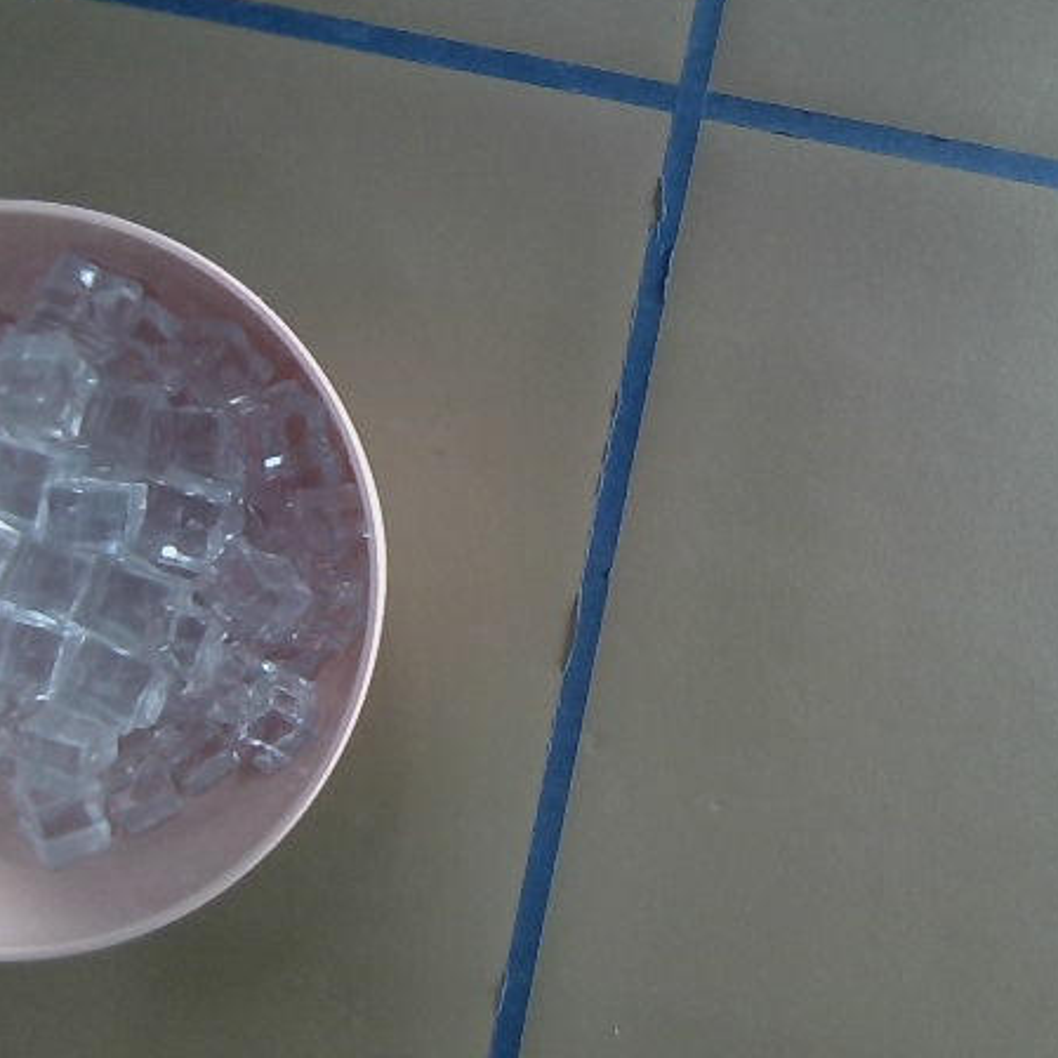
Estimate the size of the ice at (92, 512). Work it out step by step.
Real span ≈ 2.8 cm
Edges: (44, 508), (143, 518)
Apparent span = √((143 - 44)² + (518 - 508)²) = 100 px
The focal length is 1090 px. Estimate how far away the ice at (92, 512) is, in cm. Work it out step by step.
Distance from the camera = focal length × real span / apparent span = 1090 × 2.8 / 100 = 30.5 cm
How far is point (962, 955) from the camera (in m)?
0.39
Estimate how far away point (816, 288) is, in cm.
39.0
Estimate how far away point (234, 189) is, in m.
0.39
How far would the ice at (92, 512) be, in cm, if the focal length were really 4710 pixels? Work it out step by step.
Distance from the camera = focal length × real span / apparent span = 4710 × 2.8 / 100 = 131.9 cm
